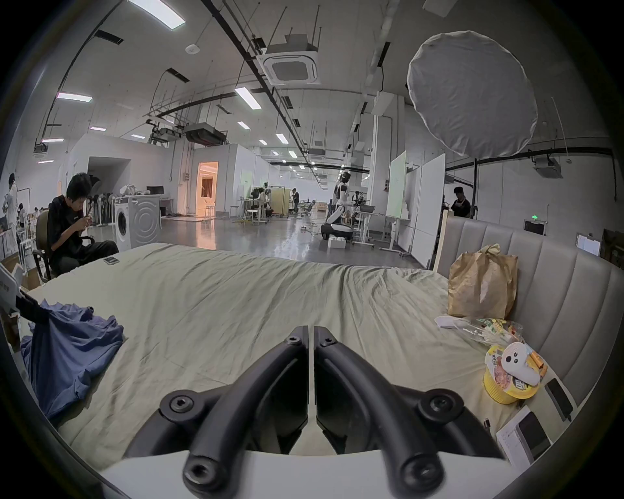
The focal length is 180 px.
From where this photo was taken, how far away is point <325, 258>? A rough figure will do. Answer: About 2.9 metres
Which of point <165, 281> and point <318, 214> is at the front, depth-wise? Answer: Point <165, 281>
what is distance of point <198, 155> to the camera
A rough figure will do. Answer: About 5.9 metres
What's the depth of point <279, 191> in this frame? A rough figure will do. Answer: About 6.8 metres
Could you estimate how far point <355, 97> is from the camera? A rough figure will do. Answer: About 4.7 metres
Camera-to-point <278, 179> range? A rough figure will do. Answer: About 7.1 metres
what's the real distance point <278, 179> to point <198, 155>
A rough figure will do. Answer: About 3.6 metres
